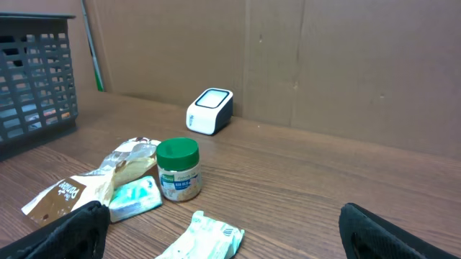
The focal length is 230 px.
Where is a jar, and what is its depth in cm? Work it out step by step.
Position in the image: (178, 157)
Edges: (176, 138), (182, 200)
Apparent size = √((182 − 176)² + (200 − 138)²) = 62 px
True size ≈ 9.8 cm
Depth = focal length × true size ÷ apparent size = 230 × 9.8 ÷ 62 = 36.4 cm
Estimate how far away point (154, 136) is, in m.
0.592
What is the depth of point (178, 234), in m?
0.317
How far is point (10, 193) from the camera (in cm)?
39.3
